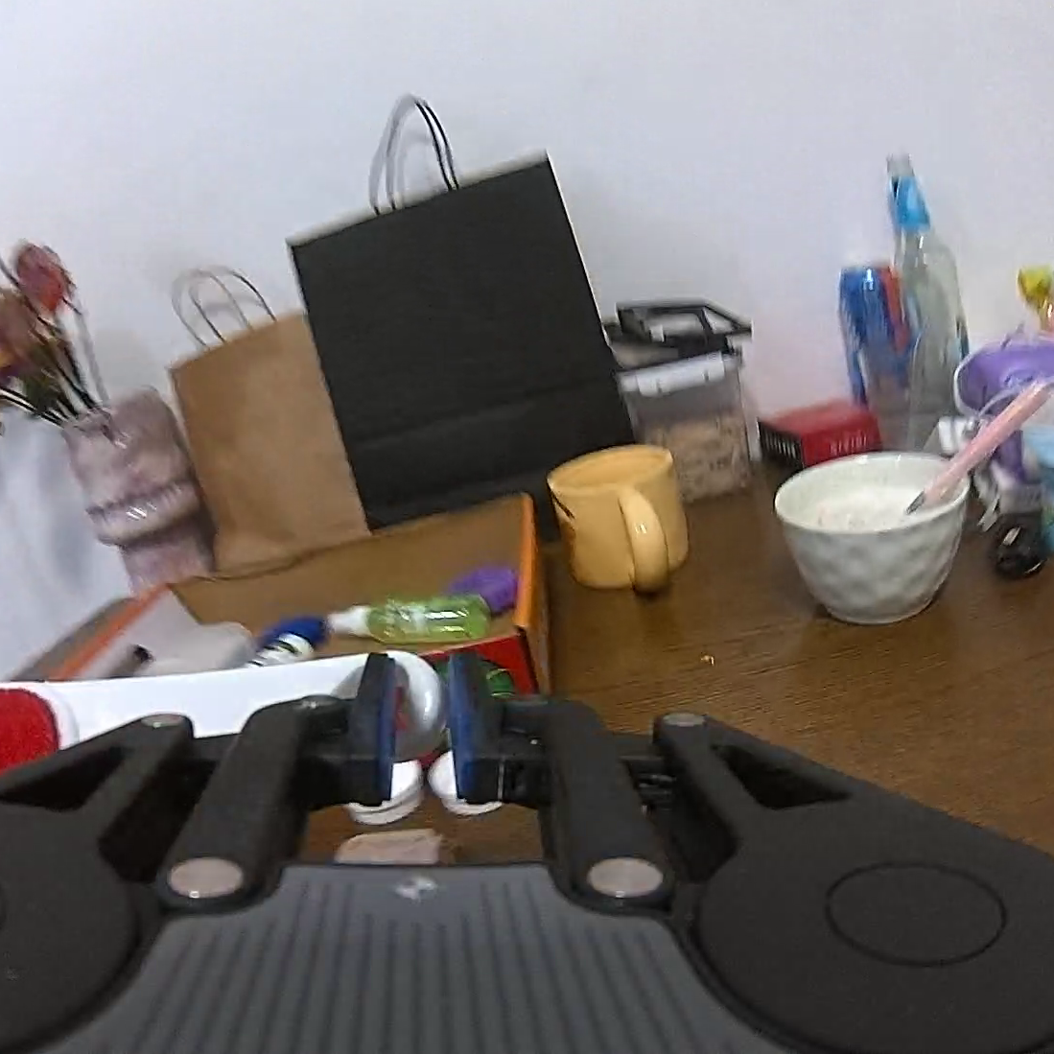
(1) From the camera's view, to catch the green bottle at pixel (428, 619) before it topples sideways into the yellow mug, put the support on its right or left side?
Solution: Right
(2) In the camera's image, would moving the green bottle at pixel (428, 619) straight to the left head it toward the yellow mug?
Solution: No
